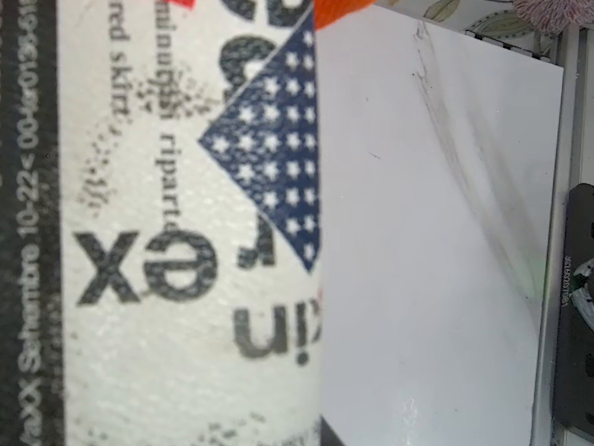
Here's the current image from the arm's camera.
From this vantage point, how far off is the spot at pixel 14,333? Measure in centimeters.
5.6 centimeters
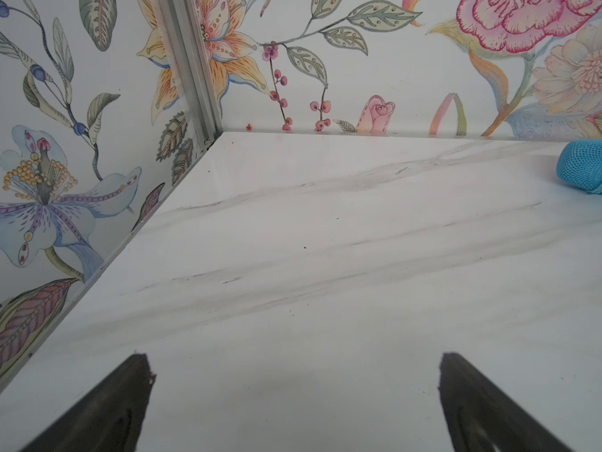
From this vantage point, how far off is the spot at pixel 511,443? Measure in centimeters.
7.1 centimeters
